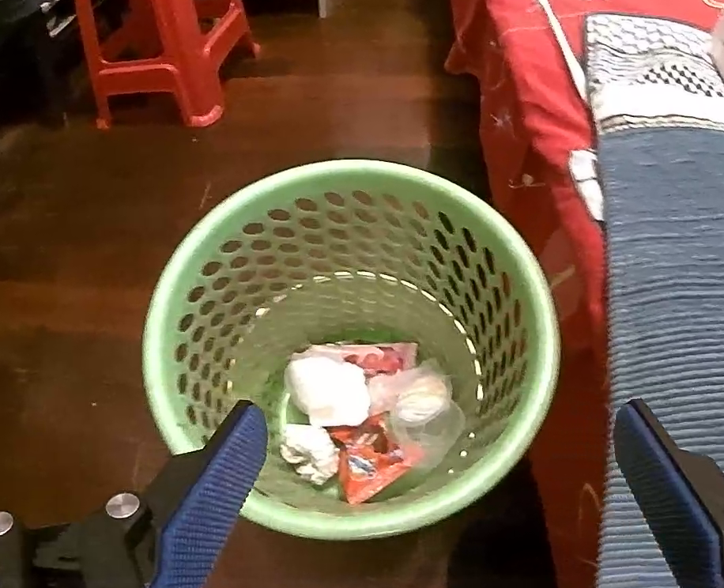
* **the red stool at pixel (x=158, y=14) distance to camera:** 83.9 centimeters
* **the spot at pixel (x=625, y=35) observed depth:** 34.0 centimeters
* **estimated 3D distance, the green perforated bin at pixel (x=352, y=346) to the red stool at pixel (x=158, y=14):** 82.7 centimeters
